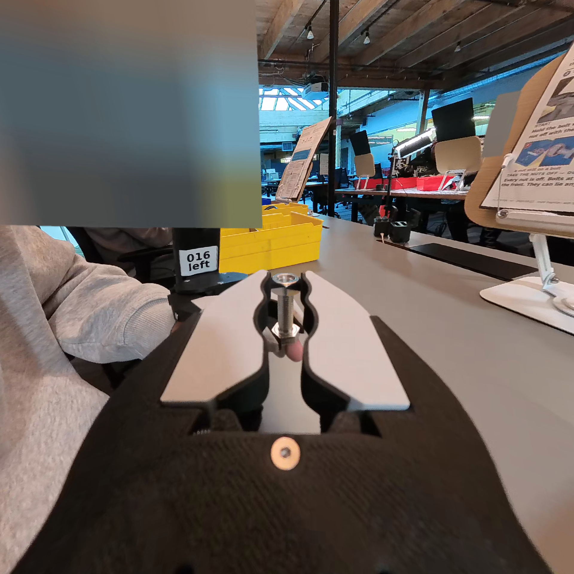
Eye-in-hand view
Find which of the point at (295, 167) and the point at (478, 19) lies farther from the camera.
The point at (478, 19).
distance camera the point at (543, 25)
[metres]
About 4.4 m.
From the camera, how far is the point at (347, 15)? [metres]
About 4.2 m.
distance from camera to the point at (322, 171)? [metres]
About 3.9 m.
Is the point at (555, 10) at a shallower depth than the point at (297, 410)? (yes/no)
No.
